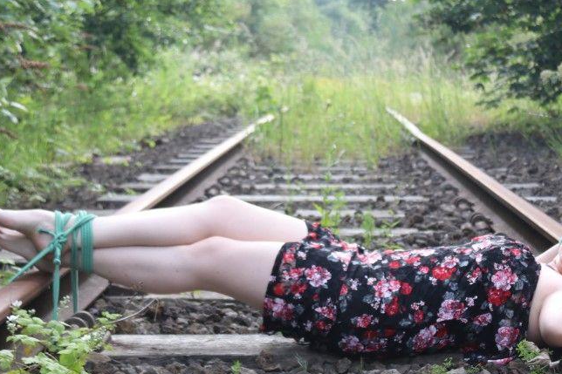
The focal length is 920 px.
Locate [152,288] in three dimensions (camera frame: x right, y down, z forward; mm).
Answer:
(-407, 321, 2956)

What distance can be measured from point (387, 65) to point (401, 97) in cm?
240

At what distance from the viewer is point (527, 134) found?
27.7ft

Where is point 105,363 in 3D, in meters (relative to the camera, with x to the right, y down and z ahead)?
(-0.49, 0.50, 2.63)

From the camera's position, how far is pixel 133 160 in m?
7.59

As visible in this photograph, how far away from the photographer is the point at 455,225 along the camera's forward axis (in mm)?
4507

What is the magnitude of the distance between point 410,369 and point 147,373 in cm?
75

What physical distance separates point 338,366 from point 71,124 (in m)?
6.65

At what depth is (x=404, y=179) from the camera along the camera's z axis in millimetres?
6254

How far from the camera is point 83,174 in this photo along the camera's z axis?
6.69 meters

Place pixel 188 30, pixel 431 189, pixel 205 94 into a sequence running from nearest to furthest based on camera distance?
pixel 431 189
pixel 188 30
pixel 205 94

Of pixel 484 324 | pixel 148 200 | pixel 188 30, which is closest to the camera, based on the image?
pixel 484 324

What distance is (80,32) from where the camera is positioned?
9534 mm

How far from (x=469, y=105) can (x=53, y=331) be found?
8.21 metres

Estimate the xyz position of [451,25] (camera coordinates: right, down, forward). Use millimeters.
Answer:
(1586, -1503, 8491)

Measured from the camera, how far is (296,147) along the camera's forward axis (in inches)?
310

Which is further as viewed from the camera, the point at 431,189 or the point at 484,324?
the point at 431,189

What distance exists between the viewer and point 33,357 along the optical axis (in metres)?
2.38

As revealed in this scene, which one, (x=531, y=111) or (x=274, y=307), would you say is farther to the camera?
(x=531, y=111)

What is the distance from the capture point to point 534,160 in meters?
6.97

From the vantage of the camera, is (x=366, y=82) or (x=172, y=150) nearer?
(x=172, y=150)

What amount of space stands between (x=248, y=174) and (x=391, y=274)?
384 centimetres

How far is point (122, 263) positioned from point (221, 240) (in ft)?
1.06
